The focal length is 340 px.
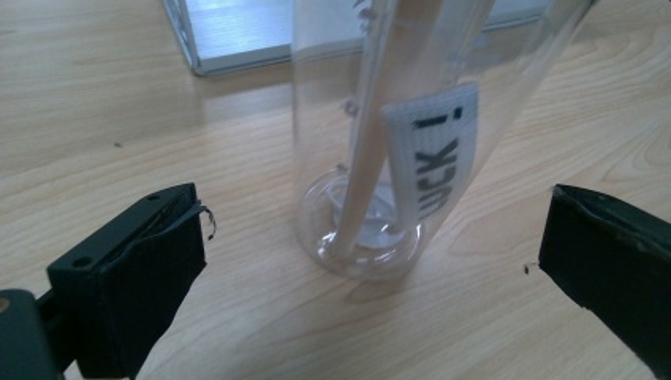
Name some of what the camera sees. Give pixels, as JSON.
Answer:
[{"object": "cup", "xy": [360, 159]}]

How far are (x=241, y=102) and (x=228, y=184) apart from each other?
7.0cm

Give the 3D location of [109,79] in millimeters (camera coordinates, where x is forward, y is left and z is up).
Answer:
(234, 155, 76)

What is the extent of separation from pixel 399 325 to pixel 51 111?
239 millimetres

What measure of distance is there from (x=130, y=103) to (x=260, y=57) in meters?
0.095

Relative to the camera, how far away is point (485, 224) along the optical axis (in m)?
0.194

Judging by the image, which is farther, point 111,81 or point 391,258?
point 111,81

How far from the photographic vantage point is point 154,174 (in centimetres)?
19.1

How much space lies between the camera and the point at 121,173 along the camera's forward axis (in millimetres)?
190

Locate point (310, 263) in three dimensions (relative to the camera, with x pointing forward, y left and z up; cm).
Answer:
(17.0, 1.2, -3.6)

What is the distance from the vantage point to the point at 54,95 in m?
0.220

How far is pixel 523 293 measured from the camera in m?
0.171

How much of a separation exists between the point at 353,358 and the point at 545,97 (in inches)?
9.88

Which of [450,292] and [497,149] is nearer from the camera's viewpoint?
[450,292]

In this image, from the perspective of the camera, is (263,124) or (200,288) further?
(263,124)

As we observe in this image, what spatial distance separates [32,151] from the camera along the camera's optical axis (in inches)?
7.56

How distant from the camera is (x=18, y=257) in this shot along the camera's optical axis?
0.157 meters

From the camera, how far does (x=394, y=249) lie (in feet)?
0.561
